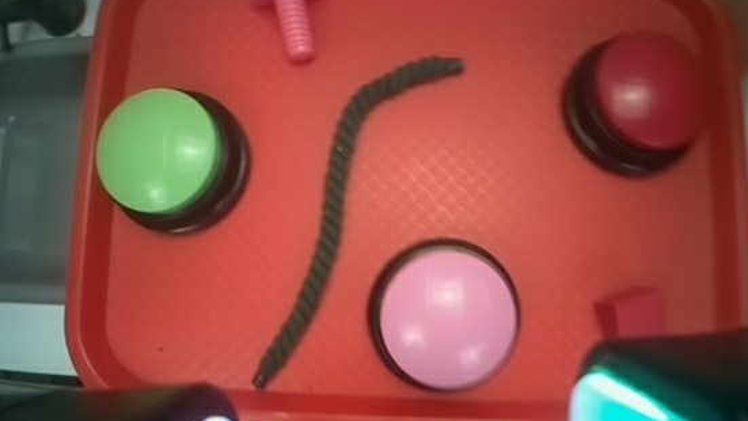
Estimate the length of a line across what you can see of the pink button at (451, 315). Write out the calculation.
Physical size ~ 8.0 cm
Edges: (369, 315), (519, 315)
Size in the image = 519 - 369 = 150 px
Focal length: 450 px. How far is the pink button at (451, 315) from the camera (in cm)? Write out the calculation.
Depth = focal length * physical size / size in the image = 450 * 8.0 / 150 = 24.0 cm
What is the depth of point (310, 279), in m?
0.260
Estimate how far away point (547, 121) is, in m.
0.278
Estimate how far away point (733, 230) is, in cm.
26.6
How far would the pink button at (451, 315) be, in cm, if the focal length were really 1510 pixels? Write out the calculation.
Depth = focal length * physical size / size in the image = 1510 * 8.0 / 150 = 80.5 cm
